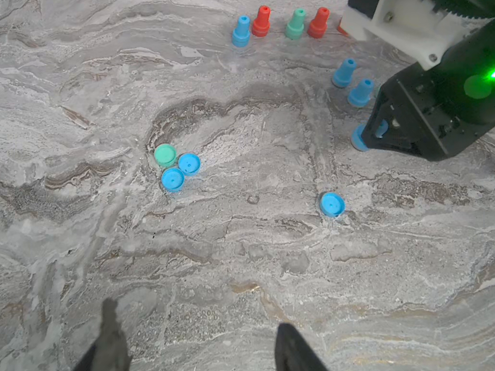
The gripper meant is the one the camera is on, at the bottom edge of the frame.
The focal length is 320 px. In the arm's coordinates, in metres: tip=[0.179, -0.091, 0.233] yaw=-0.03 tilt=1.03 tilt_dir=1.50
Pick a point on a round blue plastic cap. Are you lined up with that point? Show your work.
Round blue plastic cap: pixel (174, 179)
Going straight down, the gripper lands at: (183, 366)
Gap right in the image ≈ -0.016 m
Gap up in the image ≈ 0.173 m
Image right, in the arm's axes = (cos(yaw), sin(yaw)) = (cos(-0.03), sin(-0.03)) = (1.000, -0.030)
Image up, in the arm's axes = (-sin(yaw), cos(yaw)) = (0.030, 1.000)
Move = gap right × image right + gap up × image up = -0.016 × (1.000, -0.030) + 0.173 × (0.030, 1.000) = (-0.011, 0.173) m
Goal = tip + move = (0.179, -0.091) + (-0.011, 0.173) = (0.168, 0.082) m
Length of the move = √((-0.011)² + 0.173²) = 0.173 m
Lined up (within 0.02 m)? 0.173 ≥ 0.02, so no
